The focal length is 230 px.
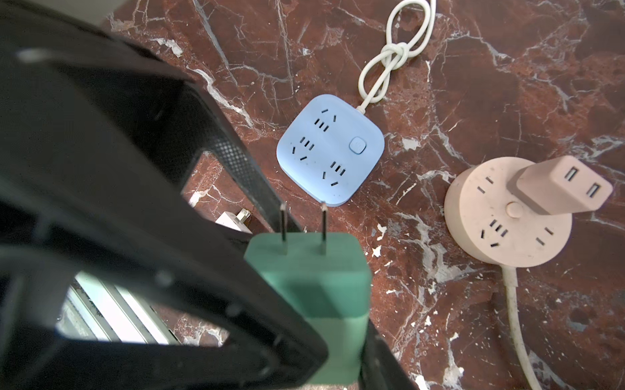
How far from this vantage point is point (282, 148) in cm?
24.5

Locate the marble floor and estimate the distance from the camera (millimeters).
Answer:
(475, 62), 284 millimeters

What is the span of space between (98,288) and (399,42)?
0.467 metres

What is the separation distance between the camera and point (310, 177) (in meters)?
0.239

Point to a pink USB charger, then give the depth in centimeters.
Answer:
[561, 186], 18.7 centimeters

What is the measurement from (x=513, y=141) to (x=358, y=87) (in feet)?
0.605

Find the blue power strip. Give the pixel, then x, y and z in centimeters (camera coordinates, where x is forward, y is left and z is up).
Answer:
(331, 154), at (24.2, -1.9, 4.0)

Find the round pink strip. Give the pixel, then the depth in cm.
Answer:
(506, 218), 22.7 cm

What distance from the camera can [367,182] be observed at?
26.7cm

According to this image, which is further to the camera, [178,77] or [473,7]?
[473,7]

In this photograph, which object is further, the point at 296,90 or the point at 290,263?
the point at 296,90

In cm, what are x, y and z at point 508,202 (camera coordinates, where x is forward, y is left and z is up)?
(23.0, -19.0, -0.7)

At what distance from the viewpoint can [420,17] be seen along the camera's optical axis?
0.296 metres

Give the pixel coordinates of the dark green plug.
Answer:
[308, 281]

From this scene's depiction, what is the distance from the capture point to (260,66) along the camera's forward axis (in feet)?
0.969

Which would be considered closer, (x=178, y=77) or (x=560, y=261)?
(x=178, y=77)

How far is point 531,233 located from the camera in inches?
8.85

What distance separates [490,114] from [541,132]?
5.6 cm

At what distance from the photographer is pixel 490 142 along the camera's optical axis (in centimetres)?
26.9

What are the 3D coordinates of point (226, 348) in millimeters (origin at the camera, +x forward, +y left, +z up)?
(59, 23, -38)

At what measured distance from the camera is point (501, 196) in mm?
231

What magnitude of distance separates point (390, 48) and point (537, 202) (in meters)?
0.206
